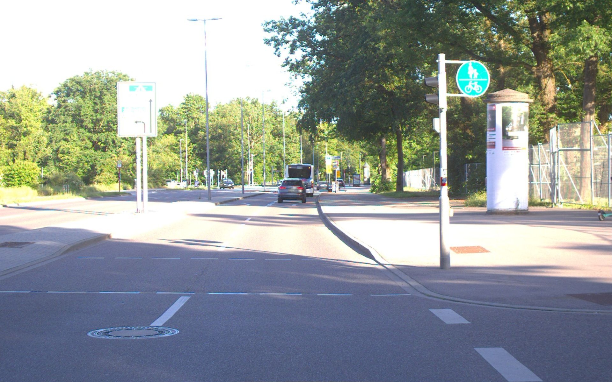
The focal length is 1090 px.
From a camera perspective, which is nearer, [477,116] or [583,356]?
[583,356]

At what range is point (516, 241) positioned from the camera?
76.3 ft

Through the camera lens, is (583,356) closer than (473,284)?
Yes

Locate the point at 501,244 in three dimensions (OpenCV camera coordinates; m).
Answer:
(4.08, 1.18, 22.49)

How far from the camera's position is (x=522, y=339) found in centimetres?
995

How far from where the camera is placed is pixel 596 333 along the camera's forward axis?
10238 millimetres

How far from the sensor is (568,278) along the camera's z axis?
1563cm

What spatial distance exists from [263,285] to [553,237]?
407 inches

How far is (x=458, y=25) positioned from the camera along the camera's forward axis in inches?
2243

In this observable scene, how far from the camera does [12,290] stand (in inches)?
577

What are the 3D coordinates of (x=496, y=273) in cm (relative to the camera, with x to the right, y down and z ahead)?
(297, 133, 1689)

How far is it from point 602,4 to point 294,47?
32.2 meters

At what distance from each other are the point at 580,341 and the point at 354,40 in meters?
58.4

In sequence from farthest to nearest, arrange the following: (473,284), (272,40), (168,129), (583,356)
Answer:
(272,40), (168,129), (473,284), (583,356)

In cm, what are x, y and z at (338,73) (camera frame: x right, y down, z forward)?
(236, -766, 7391)

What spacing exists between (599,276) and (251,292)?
5.11m

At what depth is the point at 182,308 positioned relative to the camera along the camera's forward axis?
12.5 m

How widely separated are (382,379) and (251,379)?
0.97 meters

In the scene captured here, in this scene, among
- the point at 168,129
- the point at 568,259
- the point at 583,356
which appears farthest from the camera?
the point at 168,129

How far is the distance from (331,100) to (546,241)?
1996 inches

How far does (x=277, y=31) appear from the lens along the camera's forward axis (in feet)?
241

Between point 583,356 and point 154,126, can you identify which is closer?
point 583,356

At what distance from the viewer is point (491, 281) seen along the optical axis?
15643mm
